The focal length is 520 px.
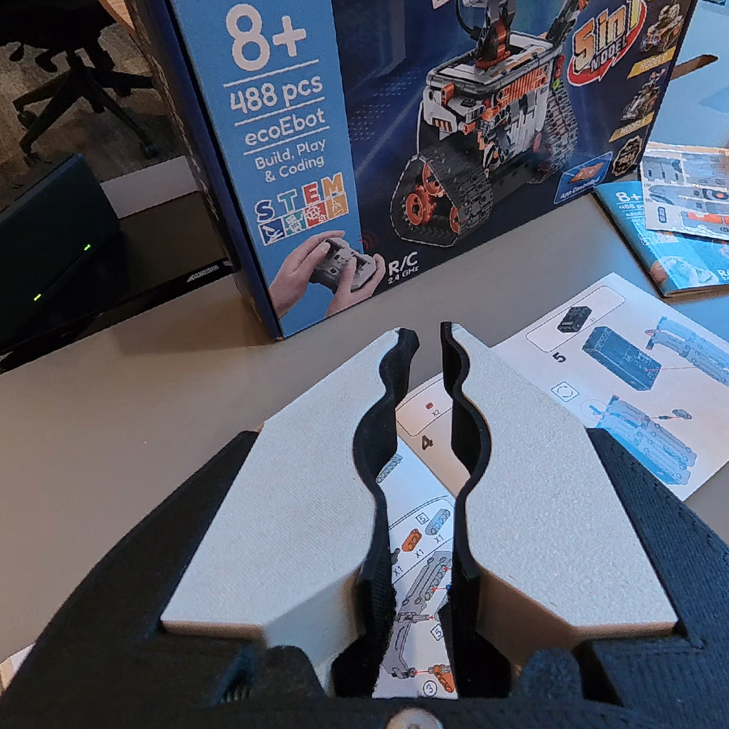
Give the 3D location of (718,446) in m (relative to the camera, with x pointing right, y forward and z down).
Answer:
(0.174, 0.233, 0.041)

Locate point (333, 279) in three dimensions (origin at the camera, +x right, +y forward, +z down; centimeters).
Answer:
(-1.5, 30.7, -4.8)

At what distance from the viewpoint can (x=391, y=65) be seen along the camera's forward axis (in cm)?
23.9

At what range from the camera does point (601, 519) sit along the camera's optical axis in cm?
7.3

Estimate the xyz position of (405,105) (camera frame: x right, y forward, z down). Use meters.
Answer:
(0.022, 0.256, -0.125)

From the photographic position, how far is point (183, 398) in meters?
0.300

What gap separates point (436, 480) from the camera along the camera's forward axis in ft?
0.782

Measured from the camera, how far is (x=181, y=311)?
34.8cm

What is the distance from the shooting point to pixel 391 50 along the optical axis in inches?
9.24

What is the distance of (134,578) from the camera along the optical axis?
0.243 feet

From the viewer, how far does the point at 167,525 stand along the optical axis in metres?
0.081

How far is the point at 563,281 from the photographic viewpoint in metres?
0.324
